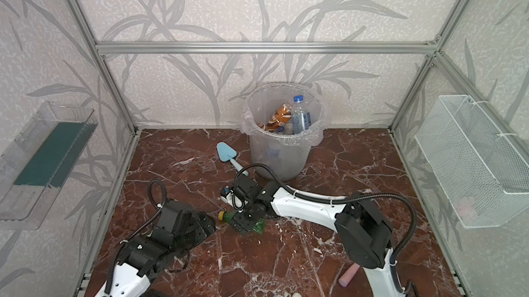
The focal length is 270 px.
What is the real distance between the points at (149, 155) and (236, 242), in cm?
53.2
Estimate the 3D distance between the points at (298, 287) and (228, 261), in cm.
22.6
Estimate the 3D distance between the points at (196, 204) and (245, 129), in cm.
33.4
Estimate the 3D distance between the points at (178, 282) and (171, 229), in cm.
34.6
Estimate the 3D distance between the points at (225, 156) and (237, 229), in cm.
38.2
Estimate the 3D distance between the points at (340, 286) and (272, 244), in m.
0.232
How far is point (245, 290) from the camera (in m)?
0.810
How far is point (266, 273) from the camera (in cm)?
84.0
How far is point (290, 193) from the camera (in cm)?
64.1
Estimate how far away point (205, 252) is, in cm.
88.2
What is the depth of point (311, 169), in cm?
110.4
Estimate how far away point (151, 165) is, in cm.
111.1
